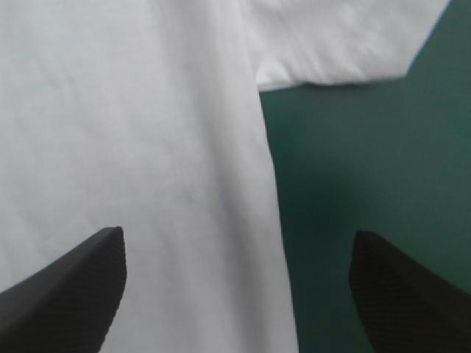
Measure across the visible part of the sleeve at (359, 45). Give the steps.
True span: about 7.4 cm
Opposite edges: (249, 45), (422, 45)
Span in the image = 422 - 249 = 173 px
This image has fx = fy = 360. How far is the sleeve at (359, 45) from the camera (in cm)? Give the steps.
Distance from the camera = focal length * true span / span in the image = 360 * 7.4 / 173 = 15.4 cm
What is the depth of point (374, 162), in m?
0.16
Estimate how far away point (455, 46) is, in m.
0.16
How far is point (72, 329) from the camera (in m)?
0.09
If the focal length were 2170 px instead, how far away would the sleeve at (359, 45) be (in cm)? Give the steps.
Distance from the camera = focal length * true span / span in the image = 2170 * 7.4 / 173 = 92.8 cm
